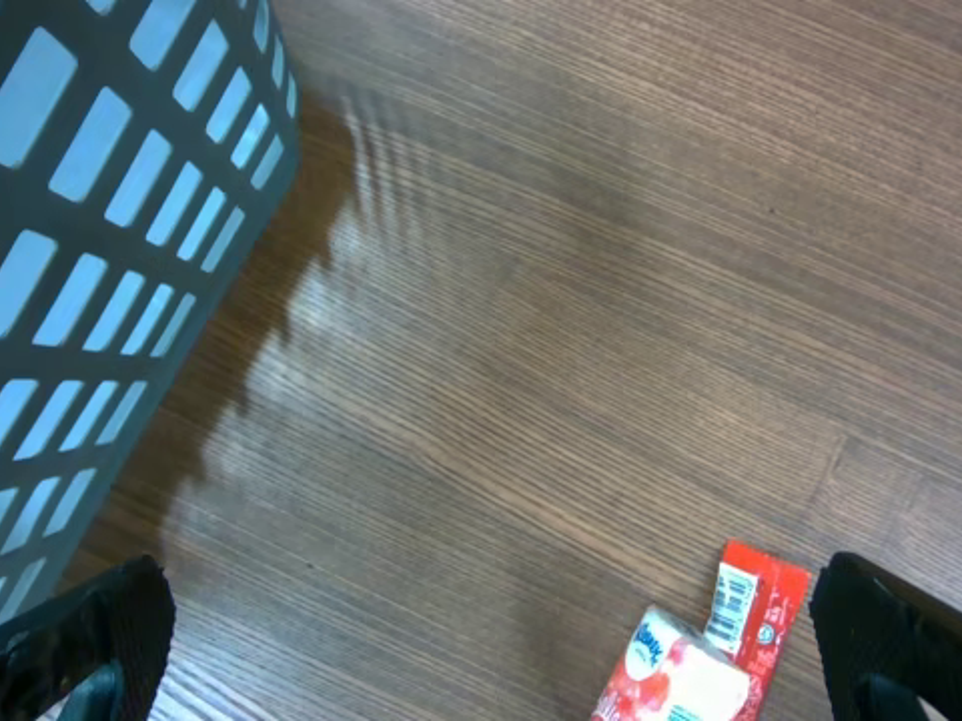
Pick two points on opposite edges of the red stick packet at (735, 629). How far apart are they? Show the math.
True span ≈ 3.0 cm
Edges: (710, 620), (781, 648)
Apparent span = √((781 − 710)² + (648 − 620)²) = 76 px
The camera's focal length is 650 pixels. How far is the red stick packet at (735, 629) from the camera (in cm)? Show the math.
Depth = focal length × true span / apparent span = 650 × 3.0 / 76 = 25.7 cm
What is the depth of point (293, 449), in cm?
28.4
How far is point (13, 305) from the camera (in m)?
0.148
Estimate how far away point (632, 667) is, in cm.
25.9
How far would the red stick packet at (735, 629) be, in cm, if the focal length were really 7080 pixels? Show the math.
Depth = focal length × true span / apparent span = 7080 × 3.0 / 76 = 279.5 cm
